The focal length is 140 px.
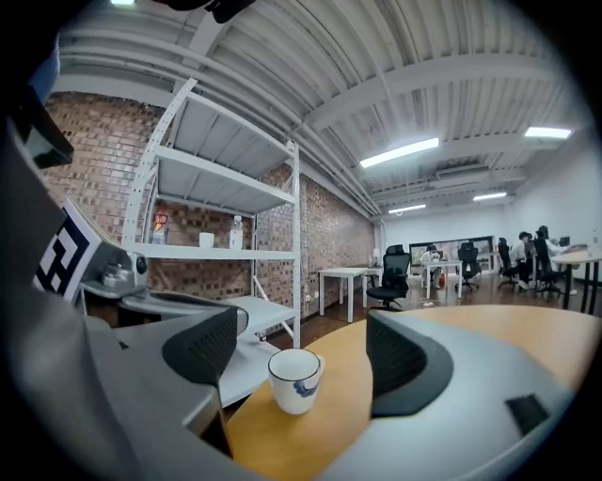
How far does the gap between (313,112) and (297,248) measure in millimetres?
1693

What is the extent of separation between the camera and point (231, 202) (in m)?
1.009

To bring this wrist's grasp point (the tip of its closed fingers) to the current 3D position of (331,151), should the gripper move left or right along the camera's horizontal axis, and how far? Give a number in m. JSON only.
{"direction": "right", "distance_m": 0.423}

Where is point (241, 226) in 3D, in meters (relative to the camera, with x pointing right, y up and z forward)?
(-0.318, 0.069, 0.712)

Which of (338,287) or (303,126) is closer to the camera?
(303,126)

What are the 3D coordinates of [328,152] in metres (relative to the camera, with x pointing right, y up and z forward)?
(0.376, 1.223, 1.784)

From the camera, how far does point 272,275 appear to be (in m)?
1.510

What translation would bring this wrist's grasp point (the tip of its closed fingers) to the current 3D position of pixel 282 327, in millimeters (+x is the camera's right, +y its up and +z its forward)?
(-214, -960, 1376)

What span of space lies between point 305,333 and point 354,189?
2.735m

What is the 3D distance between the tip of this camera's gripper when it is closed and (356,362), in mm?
323

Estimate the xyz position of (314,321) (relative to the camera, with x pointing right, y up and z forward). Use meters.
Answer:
(0.185, -1.180, 1.875)

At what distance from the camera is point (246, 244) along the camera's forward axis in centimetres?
132.4

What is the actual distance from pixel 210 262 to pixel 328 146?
7.784 feet

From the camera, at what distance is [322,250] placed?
2.288 meters

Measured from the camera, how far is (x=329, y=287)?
7.706 feet

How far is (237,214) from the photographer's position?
1.216m

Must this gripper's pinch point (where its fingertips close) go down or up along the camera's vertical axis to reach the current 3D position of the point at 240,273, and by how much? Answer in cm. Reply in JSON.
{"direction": "down", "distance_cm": 26.7}

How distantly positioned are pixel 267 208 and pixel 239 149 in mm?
511

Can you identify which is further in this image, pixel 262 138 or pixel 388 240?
pixel 388 240

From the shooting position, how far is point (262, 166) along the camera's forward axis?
115.9 cm

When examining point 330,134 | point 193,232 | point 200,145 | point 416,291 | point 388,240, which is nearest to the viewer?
point 200,145

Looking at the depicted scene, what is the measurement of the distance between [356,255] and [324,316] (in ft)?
6.321

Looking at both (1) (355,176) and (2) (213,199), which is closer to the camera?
(2) (213,199)

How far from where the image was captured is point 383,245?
4356 mm

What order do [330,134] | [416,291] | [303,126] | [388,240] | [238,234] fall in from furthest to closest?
[388,240] > [416,291] > [330,134] > [303,126] > [238,234]

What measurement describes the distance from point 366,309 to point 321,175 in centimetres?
249.0

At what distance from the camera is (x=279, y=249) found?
1629 millimetres
